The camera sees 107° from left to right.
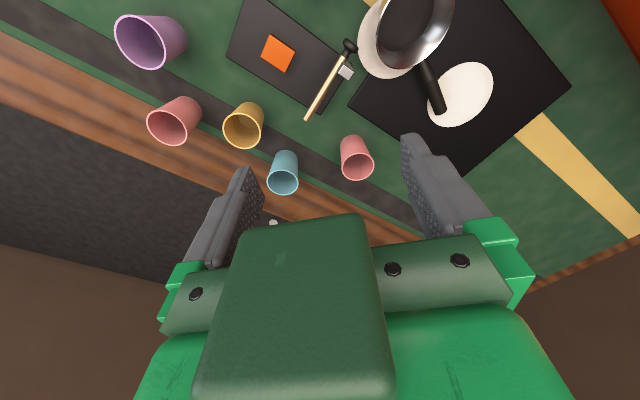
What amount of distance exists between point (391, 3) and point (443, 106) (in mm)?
181

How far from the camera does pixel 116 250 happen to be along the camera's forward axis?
1858 millimetres

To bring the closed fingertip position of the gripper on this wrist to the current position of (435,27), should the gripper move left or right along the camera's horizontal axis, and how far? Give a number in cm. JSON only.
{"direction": "right", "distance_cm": 16.3}

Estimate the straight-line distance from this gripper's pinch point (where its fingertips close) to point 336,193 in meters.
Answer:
0.42

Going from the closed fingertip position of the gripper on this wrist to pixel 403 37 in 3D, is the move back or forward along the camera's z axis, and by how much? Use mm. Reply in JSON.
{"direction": "forward", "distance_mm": 198}

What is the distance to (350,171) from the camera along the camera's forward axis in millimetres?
462

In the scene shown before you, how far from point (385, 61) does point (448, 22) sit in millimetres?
94

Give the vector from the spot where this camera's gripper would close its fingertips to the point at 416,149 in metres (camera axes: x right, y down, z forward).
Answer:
(0.047, -0.006, -0.031)

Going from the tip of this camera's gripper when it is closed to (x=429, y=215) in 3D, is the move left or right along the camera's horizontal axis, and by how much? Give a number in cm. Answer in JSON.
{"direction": "right", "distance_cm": 4.7}

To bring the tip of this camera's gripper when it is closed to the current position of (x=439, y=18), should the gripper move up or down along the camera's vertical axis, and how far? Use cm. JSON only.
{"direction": "up", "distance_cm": 23.5}

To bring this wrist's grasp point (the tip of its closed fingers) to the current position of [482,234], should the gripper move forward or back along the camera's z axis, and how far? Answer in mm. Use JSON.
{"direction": "back", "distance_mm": 79}

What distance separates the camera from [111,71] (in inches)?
15.40

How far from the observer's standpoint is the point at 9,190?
146.7cm

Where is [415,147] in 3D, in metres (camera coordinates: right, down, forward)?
(0.051, -0.028, 0.127)

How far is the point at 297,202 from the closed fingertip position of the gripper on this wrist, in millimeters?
454

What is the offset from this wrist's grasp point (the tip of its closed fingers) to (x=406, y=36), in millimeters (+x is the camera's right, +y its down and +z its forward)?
(125, -223, 198)

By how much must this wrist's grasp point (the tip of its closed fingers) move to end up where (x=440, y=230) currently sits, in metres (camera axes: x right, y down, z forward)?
(0.046, 0.033, -0.057)

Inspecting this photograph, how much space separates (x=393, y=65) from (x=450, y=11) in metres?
0.09

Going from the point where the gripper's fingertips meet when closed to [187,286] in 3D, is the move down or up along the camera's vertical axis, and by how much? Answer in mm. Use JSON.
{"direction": "down", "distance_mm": 49}

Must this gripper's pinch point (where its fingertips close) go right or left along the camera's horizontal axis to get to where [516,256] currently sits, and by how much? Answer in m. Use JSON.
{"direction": "right", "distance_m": 0.055}
